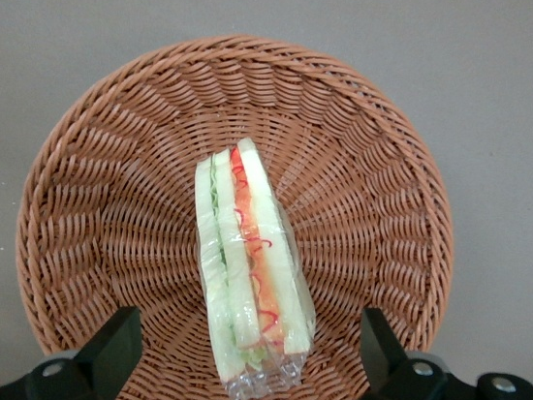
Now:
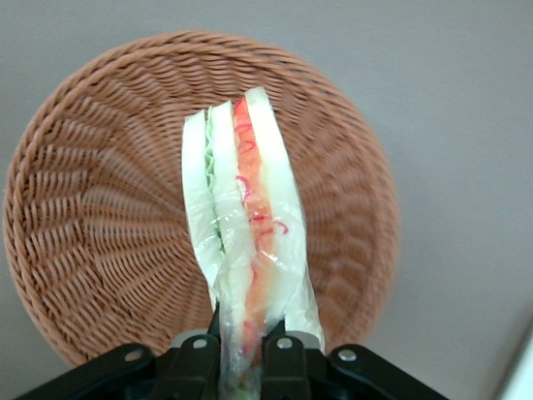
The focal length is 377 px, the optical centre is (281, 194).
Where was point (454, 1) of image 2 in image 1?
[504, 15]
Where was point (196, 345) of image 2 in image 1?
on the gripper
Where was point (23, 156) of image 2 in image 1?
[43, 167]
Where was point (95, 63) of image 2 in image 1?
[129, 67]
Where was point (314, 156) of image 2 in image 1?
[356, 174]
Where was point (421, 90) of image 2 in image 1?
[467, 107]
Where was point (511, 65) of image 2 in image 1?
out of view
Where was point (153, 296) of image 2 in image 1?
[175, 324]
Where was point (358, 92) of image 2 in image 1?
[401, 107]
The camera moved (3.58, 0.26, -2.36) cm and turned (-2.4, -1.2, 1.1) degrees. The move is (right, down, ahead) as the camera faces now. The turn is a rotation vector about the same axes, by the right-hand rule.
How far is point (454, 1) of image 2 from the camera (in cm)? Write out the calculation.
In image 1: (504, 15)
Lens distortion: small
Corrected for the turn = (504, 15) rotated by (2.4, 1.2, -1.1) degrees = (516, -12)
Shift in x = 516 - 454 = 62 px
Pixels from centre = 516 - 281 = 235 px
Depth = (focal length * move right - pixels from centre * move ahead) / shift = (377 * 3.58 - 235 * (-2.36)) / 62 = (1349.66 - (-554.6)) / 62 = 1904.26 / 62 = 30.7 cm
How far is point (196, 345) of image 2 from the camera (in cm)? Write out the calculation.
In image 1: it moves with the camera, so can't triangulate
Depth ~ 11.6 cm
